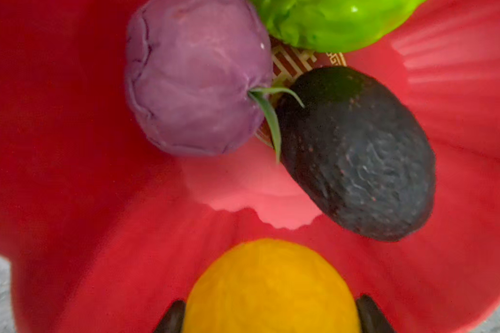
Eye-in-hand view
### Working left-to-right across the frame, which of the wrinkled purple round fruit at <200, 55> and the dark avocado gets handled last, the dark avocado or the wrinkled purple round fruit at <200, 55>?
the dark avocado

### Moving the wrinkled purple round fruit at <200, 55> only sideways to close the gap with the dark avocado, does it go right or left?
right

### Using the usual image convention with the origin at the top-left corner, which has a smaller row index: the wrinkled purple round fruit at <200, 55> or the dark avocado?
the wrinkled purple round fruit

